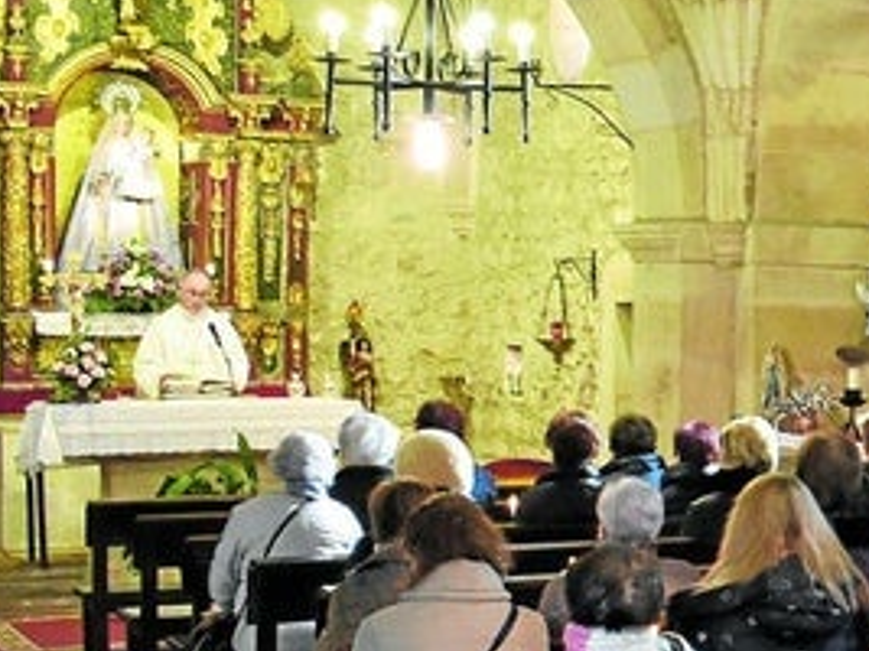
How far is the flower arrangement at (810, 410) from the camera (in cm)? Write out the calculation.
Edge pixels: (769, 412), (841, 412)
True span ~ 39.6 cm
Span in the image = 841 - 769 = 72 px
Focal length ~ 2190 px
Depth = focal length * true span / span in the image = 2190 * 39.6 / 72 = 1204.5 cm
